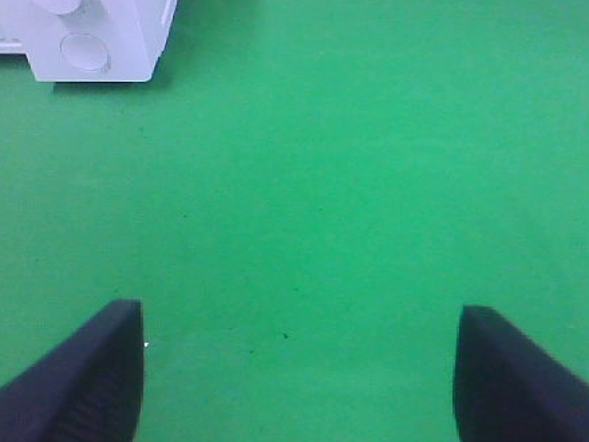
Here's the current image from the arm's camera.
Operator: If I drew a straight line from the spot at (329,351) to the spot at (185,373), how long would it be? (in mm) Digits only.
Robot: 82
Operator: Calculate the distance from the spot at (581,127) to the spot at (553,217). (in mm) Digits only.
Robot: 94
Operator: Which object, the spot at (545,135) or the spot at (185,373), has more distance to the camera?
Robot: spot at (545,135)
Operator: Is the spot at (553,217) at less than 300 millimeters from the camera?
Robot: No.
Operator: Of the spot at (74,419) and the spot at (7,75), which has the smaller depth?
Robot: spot at (74,419)
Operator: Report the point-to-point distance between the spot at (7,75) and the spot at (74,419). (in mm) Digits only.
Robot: 537
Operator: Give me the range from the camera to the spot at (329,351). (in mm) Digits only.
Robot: 385
